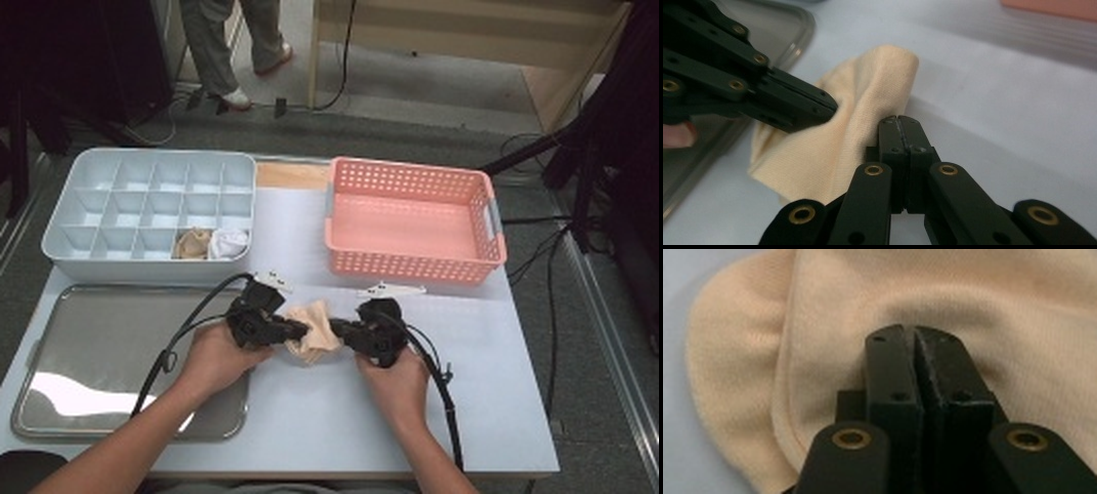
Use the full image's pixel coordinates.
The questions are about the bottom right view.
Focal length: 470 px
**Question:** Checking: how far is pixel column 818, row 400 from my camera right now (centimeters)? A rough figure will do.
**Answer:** It's 9 cm away.

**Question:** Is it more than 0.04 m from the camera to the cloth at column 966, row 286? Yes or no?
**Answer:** Yes.

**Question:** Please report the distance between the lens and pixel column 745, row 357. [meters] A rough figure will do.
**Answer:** About 0.10 m from the camera.

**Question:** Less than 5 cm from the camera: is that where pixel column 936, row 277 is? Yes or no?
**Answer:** No.

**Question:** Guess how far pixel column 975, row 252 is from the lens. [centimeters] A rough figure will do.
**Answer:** Roughly 8 cm.

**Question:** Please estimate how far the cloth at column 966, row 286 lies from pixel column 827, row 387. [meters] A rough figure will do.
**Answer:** They're about 0.03 m apart.

